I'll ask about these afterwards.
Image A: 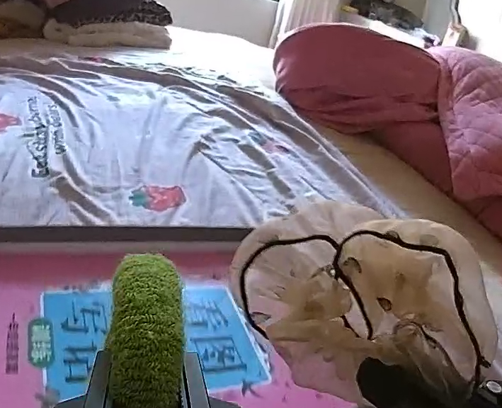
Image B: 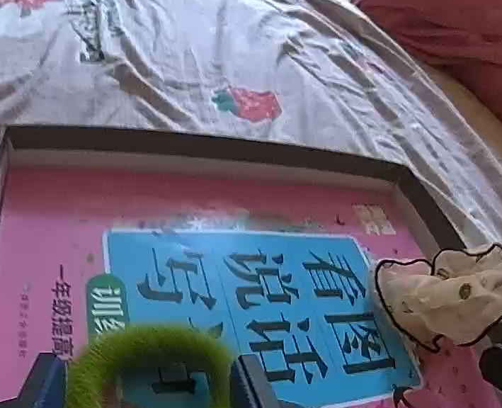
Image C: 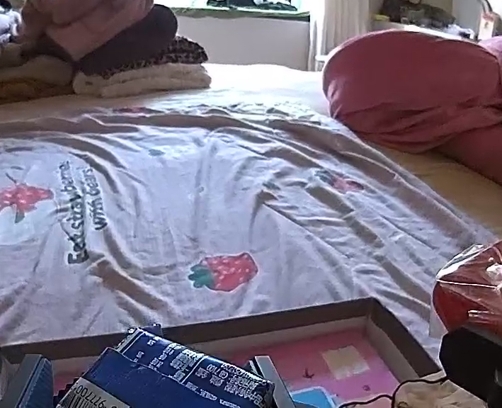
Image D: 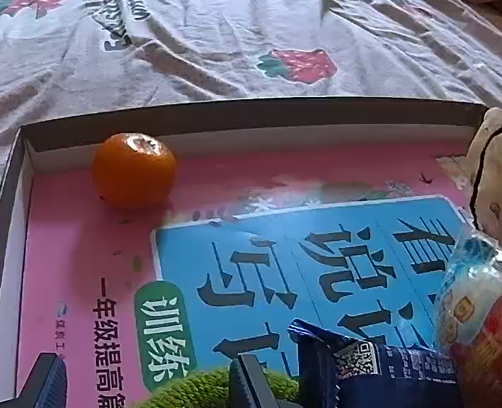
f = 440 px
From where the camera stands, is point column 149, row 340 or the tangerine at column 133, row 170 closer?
point column 149, row 340
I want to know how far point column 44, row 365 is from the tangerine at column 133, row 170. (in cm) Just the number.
10.7
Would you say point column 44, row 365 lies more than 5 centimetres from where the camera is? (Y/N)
Y.
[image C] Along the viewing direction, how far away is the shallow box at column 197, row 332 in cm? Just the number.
30.8
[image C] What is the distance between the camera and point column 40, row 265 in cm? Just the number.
38.7
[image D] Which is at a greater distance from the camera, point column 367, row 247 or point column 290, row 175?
point column 290, row 175
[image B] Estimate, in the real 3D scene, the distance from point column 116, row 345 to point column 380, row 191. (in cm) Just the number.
25.6
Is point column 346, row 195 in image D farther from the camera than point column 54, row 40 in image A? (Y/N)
N.
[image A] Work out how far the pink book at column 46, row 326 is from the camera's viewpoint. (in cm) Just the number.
29.7
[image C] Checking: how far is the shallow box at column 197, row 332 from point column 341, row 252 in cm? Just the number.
21.9
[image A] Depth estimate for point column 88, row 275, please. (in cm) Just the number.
36.1
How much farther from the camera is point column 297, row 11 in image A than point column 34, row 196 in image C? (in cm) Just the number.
239.2
